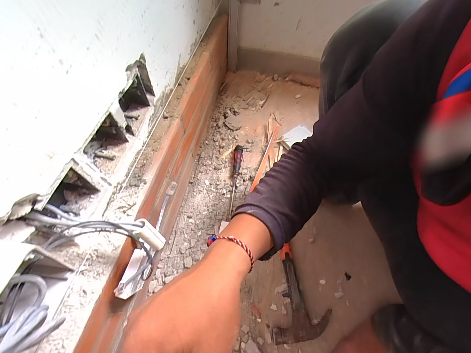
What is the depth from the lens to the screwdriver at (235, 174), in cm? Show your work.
Opposite edges: (238, 145), (230, 216)
Actual span parallel to the image plane ≈ 20.5 cm
Span in the image = √((238 - 230)² + (216 - 145)²) = 71 px
Focal length ≈ 200 px
Distance from the camera = focal length · actual span / span in the image = 200 · 20.5 / 71 = 57.7 cm
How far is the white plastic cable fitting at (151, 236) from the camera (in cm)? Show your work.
Opposite edges: (135, 221), (163, 247)
Actual span parallel to the image plane ≈ 5.0 cm
Span in the image = √((163 - 135)² + (247 - 221)²) = 38 px
Distance from the camera = focal length · actual span / span in the image = 200 · 5.0 / 38 = 26.3 cm
